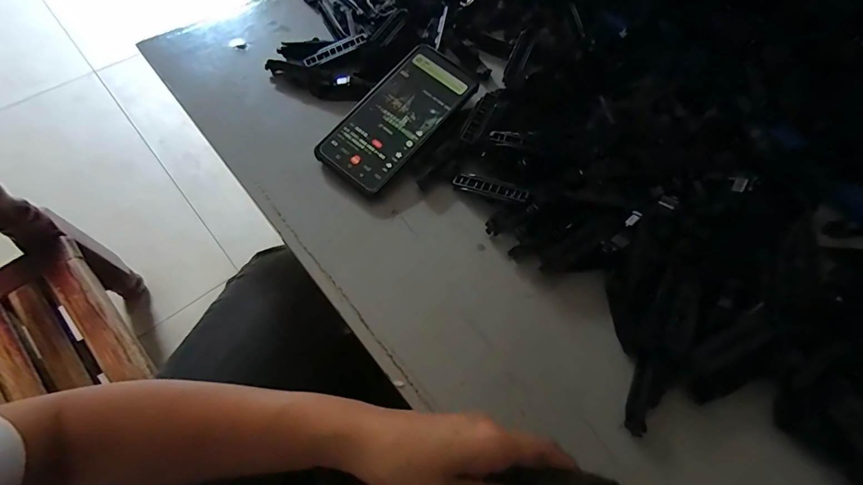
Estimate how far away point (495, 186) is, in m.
0.391
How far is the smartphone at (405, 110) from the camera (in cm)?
41.5
